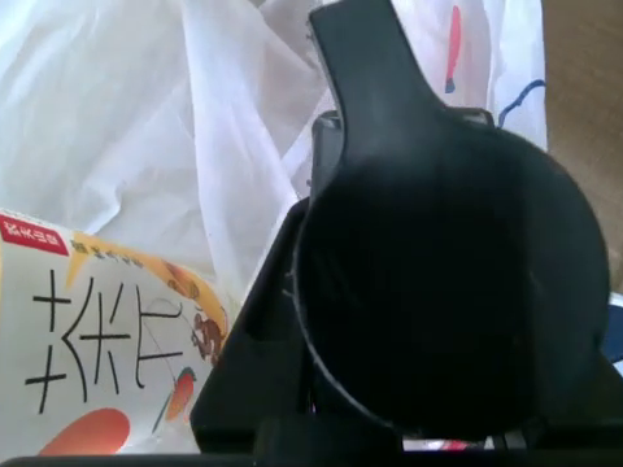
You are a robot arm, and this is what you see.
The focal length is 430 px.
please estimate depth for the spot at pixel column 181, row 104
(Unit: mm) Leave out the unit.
196
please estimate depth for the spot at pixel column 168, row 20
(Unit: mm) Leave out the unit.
202
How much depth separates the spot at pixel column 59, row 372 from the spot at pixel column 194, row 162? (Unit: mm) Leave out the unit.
100
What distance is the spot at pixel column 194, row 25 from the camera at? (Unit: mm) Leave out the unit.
199
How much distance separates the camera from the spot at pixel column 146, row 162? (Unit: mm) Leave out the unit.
195
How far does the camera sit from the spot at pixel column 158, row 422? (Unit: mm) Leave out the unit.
123
